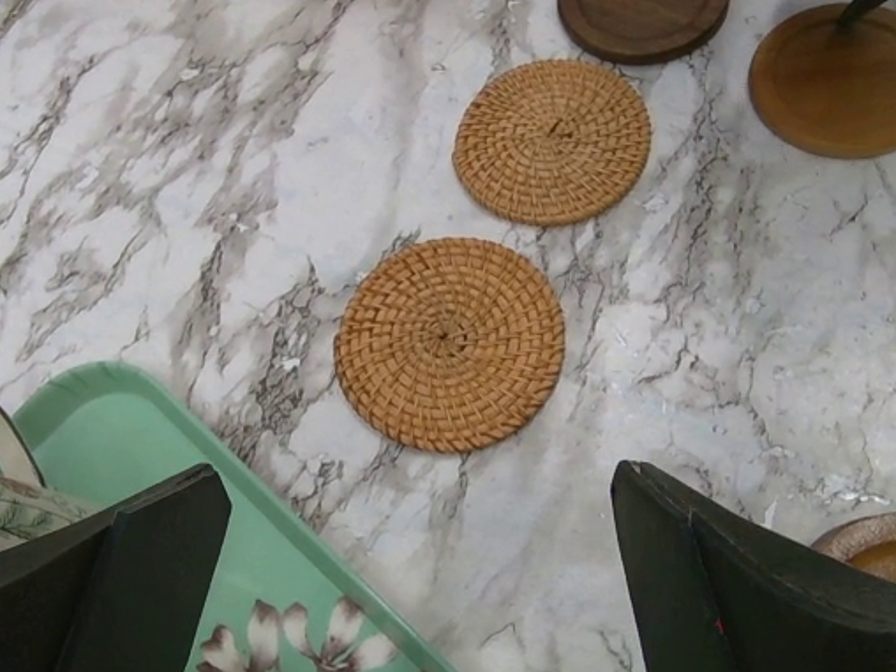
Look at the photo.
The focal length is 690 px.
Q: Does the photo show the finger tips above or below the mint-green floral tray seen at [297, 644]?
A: Above.
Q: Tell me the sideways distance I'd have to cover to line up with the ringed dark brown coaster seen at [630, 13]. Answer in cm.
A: right 10.5
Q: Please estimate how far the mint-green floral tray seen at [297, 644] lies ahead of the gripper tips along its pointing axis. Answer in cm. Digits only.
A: 2.4
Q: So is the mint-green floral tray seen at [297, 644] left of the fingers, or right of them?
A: left
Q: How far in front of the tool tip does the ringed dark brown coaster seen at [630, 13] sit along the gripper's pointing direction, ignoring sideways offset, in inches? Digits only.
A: 12.0
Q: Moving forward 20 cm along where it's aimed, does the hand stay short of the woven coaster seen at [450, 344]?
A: No.
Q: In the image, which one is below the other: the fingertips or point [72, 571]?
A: Point [72, 571].
